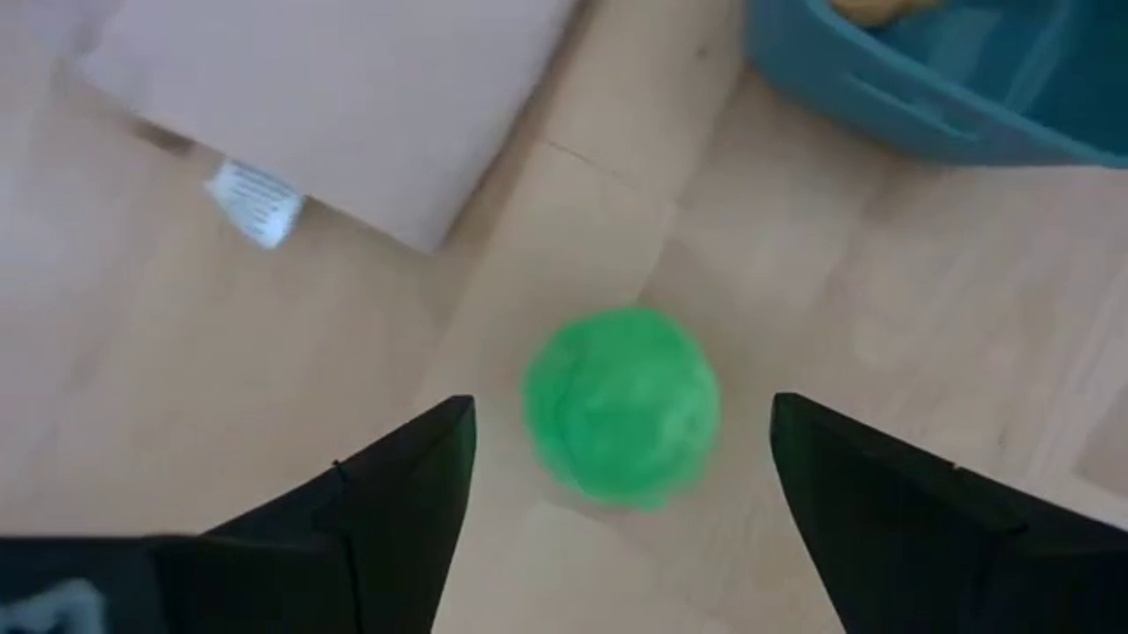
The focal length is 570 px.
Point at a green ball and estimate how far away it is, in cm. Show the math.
Position in the image: (621, 409)
Edges: (552, 336), (695, 478)
Size in the image = √((695 − 552)² + (478 − 336)²) = 202 px
Actual size ≈ 4.5 cm
Distance = focal length × actual size / size in the image = 570 × 4.5 / 202 = 12.7 cm
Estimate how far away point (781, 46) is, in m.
0.126
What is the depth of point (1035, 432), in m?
0.163
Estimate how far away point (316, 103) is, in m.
0.142
